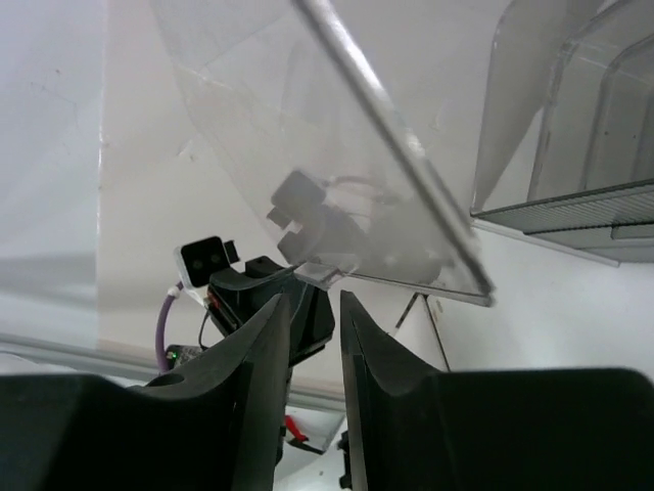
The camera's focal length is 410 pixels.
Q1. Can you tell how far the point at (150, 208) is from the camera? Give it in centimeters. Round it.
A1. 61

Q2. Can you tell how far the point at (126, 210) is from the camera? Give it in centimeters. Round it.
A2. 61

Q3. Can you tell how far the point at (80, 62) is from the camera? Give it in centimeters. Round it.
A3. 55

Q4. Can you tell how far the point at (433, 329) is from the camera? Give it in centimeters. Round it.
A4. 65

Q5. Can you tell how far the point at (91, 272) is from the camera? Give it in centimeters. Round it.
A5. 74

